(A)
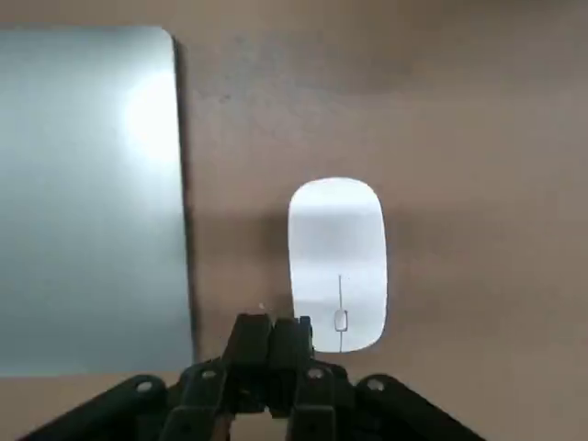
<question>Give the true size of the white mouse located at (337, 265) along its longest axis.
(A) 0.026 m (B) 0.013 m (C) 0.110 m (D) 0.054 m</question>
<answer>(C)</answer>
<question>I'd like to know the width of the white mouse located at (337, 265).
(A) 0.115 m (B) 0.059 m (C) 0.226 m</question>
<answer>(B)</answer>
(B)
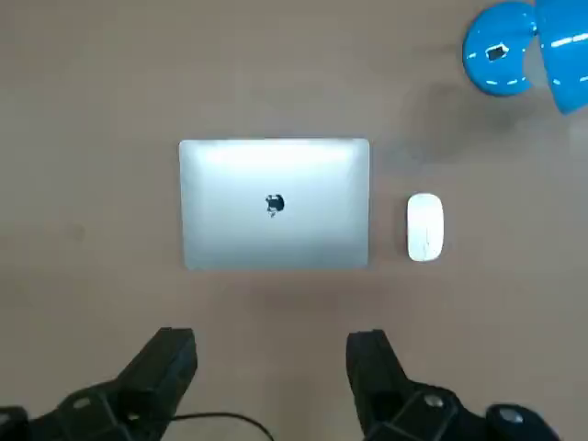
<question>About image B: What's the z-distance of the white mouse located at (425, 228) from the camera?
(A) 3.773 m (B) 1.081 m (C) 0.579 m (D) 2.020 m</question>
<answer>(C)</answer>
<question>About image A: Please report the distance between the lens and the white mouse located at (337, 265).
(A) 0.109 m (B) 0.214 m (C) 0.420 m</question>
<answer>(B)</answer>
